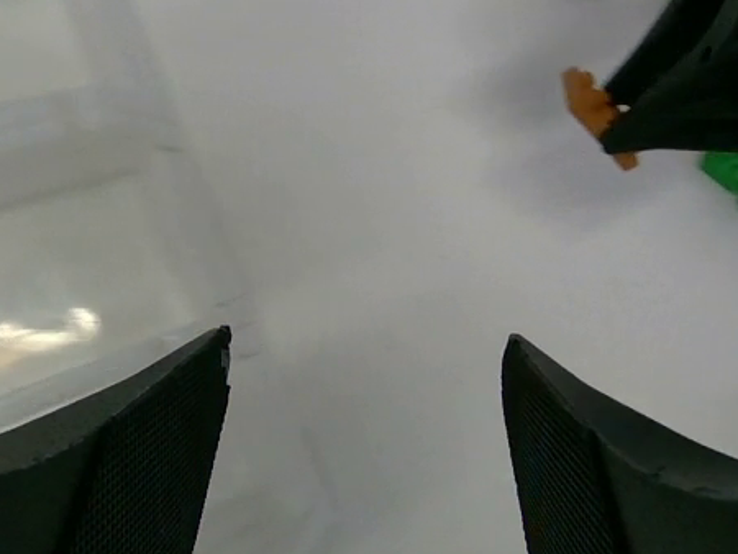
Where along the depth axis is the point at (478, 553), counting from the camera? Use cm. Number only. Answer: 43
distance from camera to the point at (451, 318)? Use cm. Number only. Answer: 45
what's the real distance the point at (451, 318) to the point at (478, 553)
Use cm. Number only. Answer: 16
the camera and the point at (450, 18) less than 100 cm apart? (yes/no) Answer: yes
